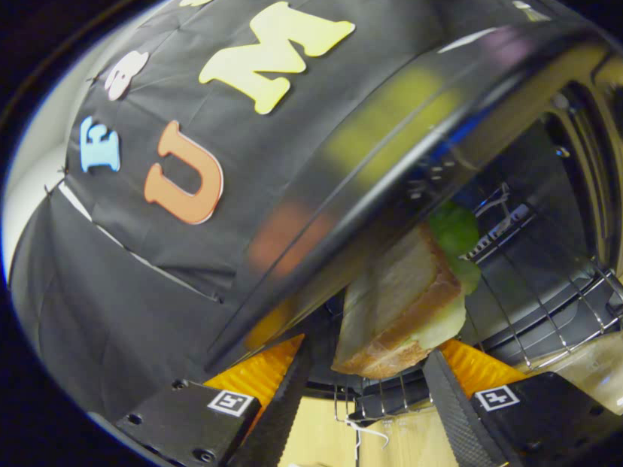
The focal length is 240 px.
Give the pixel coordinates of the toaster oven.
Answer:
[553,194]

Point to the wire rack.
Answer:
[553,298]

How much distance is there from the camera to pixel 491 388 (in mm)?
54

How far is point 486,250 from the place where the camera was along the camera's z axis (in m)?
0.157

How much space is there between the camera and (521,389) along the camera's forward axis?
42 mm

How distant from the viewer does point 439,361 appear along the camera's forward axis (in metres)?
0.086
